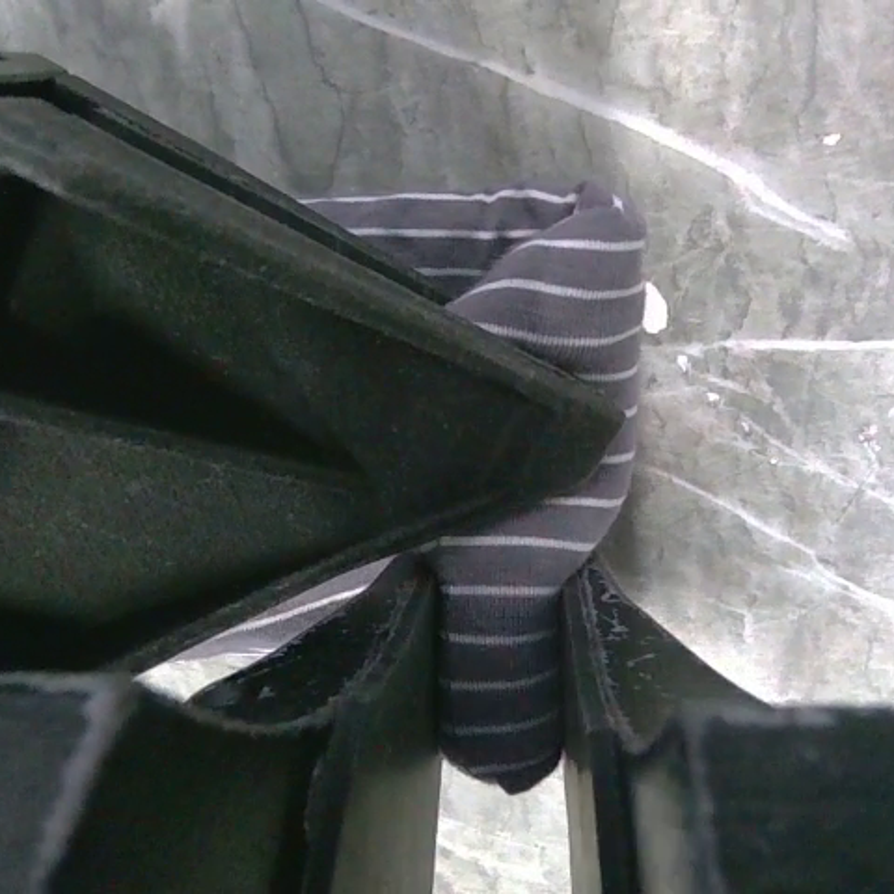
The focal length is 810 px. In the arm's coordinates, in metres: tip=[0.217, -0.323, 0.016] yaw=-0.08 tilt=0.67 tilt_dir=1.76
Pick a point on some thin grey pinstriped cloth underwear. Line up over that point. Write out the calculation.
Thin grey pinstriped cloth underwear: pixel (533, 252)
Where the gripper would land: (520, 535)
Offset right in the picture: about 0.009 m
Offset up in the picture: about 0.053 m
Picture right, in the arm's axes = (cos(yaw), sin(yaw)) = (cos(-0.08), sin(-0.08)) = (0.997, -0.080)
Picture up, in the arm's axes = (-sin(yaw), cos(yaw)) = (0.080, 0.997)
Move = offset right * picture right + offset up * picture up = 0.009 * (0.997, -0.080) + 0.053 * (0.080, 0.997) = (0.013, 0.052) m
New position = tip + move = (0.217, -0.323) + (0.013, 0.052) = (0.230, -0.271) m
Distance to move = sqrt(0.013^2 + 0.052^2) = 0.054 m
Lined up before the move (within 0.02 m)? 0.054 >= 0.02, so no
